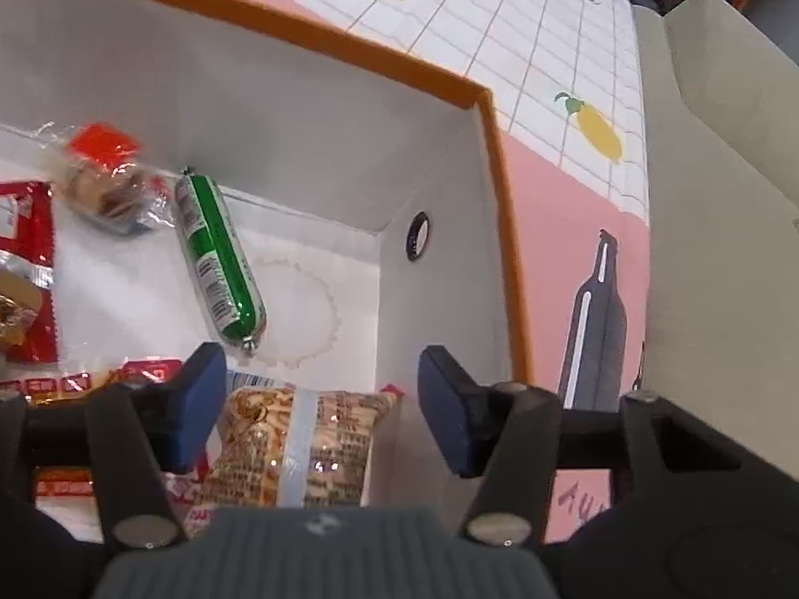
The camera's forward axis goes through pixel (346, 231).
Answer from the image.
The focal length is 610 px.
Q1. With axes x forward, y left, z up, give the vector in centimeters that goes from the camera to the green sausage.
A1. (25.6, 4.5, -2.2)

